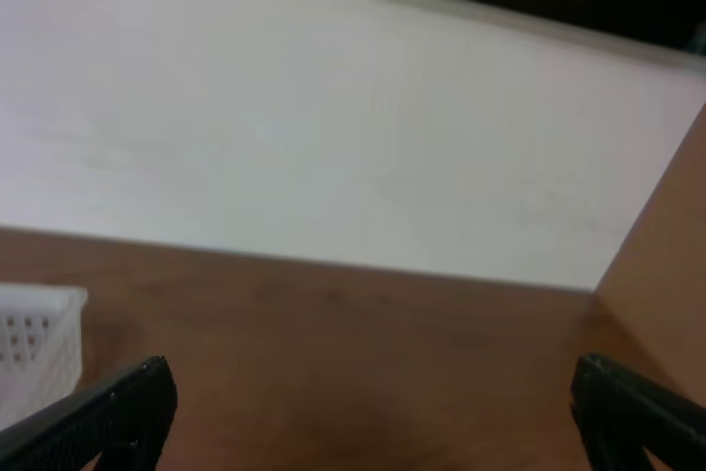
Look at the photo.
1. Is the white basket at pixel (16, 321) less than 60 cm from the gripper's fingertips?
Yes
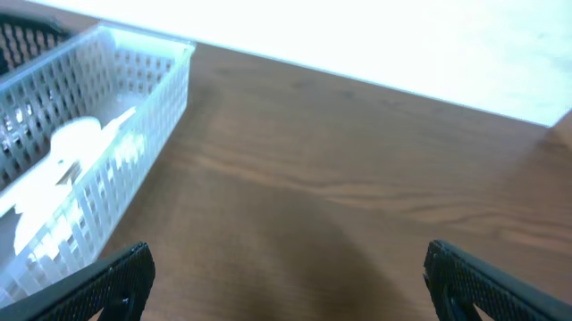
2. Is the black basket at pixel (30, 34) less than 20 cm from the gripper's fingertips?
No
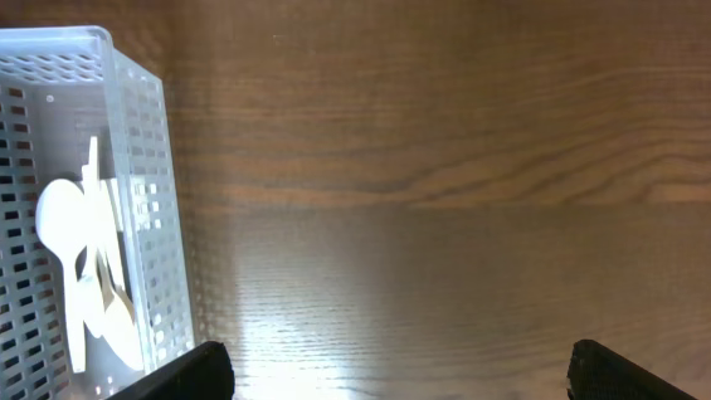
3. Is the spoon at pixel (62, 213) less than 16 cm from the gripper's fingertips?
No
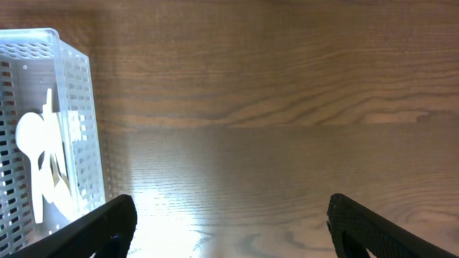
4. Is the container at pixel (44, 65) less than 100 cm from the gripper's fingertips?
Yes
